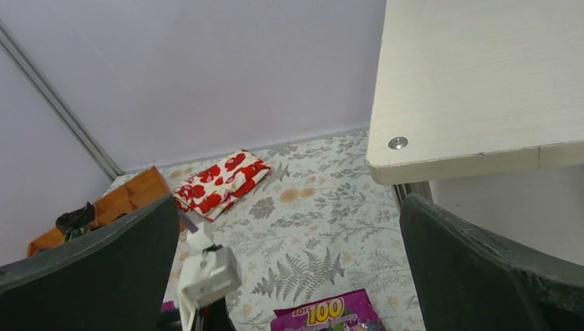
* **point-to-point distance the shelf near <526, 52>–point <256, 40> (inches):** 24.9
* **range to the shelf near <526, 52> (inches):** 10.3
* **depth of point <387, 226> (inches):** 25.3
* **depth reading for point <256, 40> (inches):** 32.1
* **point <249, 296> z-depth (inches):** 25.0
